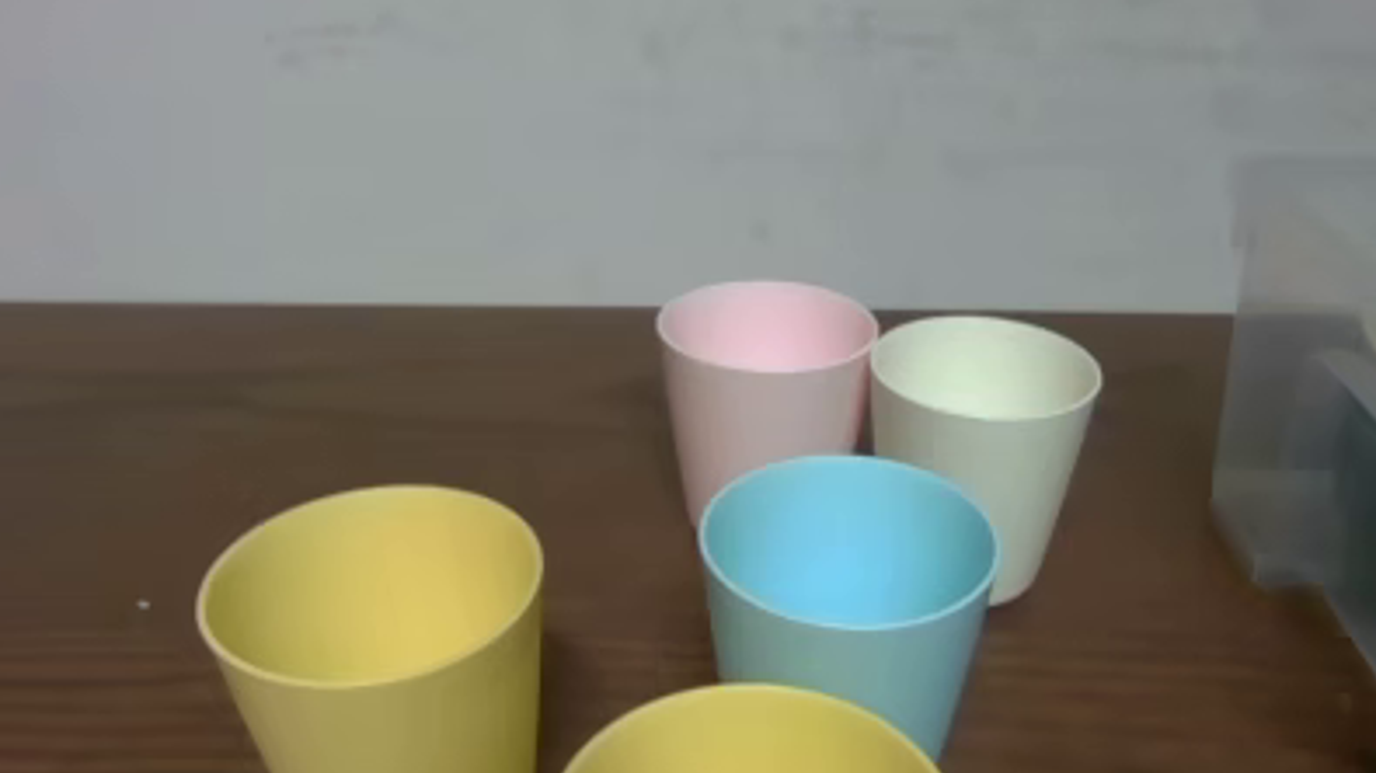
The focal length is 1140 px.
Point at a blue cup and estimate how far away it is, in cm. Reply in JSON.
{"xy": [848, 548], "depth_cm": 32.2}
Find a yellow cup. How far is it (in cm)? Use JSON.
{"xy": [370, 607], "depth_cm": 29.3}
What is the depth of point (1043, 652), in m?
0.383
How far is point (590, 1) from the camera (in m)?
0.516
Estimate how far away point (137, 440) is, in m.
0.469
